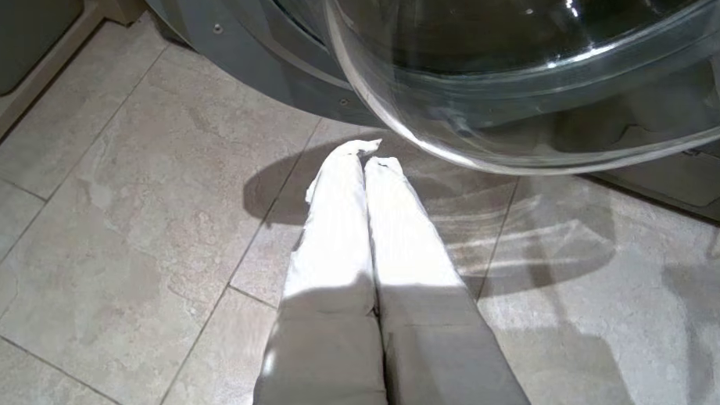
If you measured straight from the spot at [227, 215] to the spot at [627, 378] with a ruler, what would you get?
Around 61cm

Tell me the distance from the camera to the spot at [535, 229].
Around 80cm

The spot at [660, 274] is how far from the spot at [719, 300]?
Around 8cm

